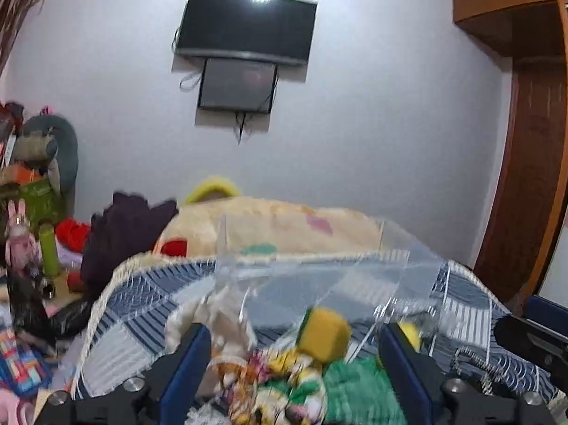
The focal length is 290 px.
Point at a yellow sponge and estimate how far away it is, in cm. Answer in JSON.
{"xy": [325, 334], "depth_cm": 21.8}
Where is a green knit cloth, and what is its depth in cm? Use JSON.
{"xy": [361, 401], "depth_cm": 19.3}
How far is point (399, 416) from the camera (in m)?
0.18
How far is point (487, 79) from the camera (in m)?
1.63
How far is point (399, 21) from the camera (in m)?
1.35
